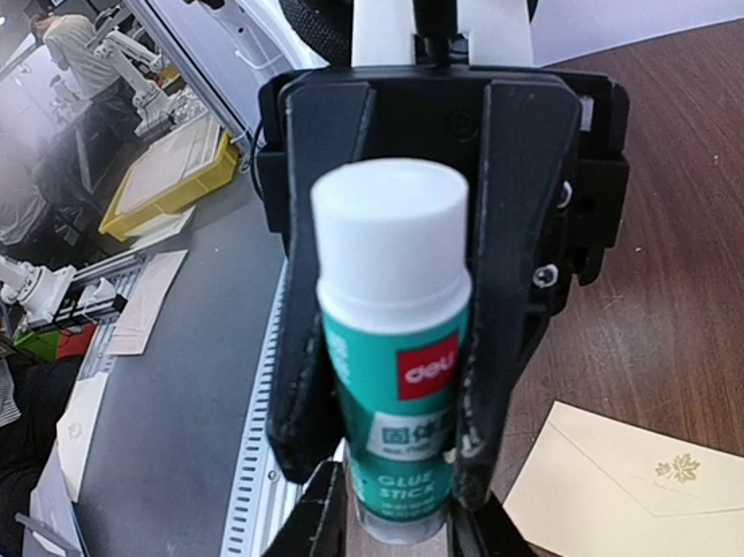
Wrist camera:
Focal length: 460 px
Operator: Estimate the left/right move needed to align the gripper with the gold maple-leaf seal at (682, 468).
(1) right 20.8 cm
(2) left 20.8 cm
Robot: (1) right 20.8 cm
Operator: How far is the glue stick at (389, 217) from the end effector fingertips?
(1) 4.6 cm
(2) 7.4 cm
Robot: (2) 7.4 cm
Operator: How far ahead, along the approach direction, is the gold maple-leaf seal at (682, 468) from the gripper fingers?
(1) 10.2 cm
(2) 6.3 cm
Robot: (1) 10.2 cm
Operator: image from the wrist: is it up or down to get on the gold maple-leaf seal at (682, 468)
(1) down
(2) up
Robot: (1) down
